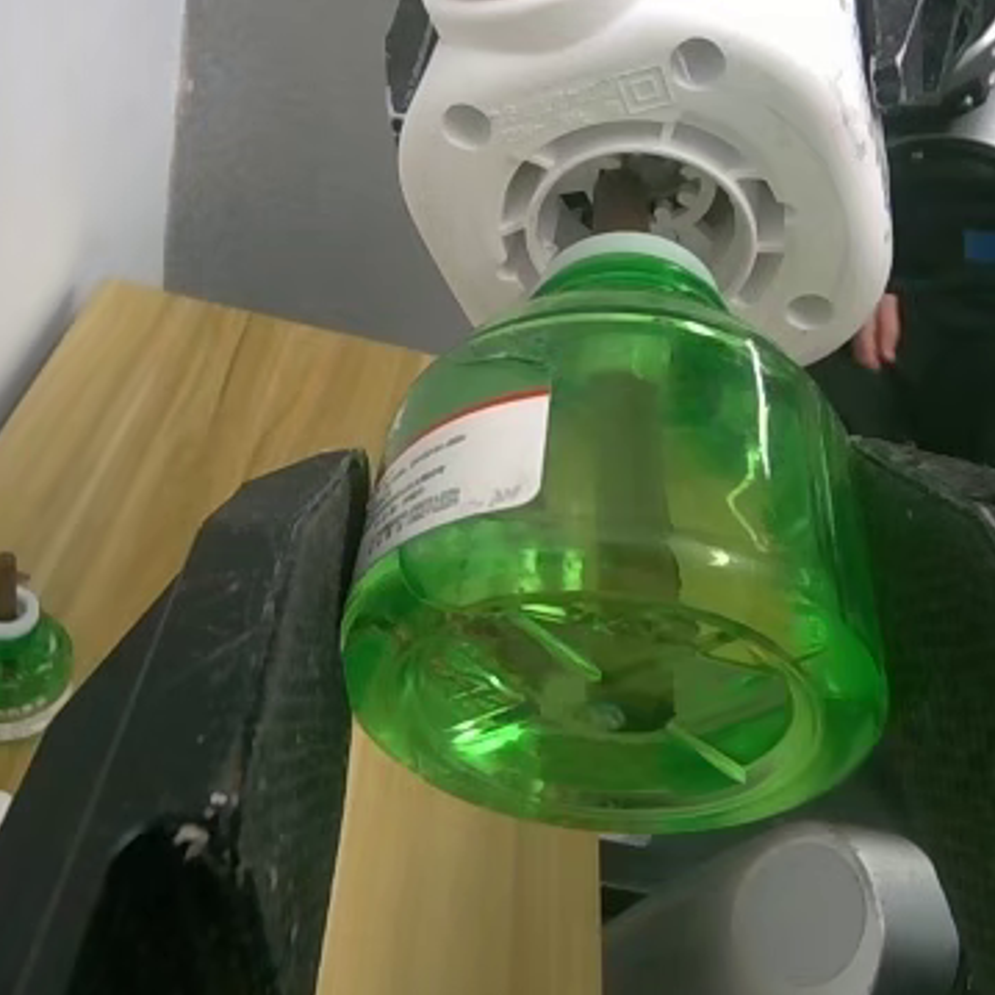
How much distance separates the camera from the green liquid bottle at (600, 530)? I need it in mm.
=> around 76 mm
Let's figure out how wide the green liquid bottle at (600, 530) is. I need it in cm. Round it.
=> around 4 cm
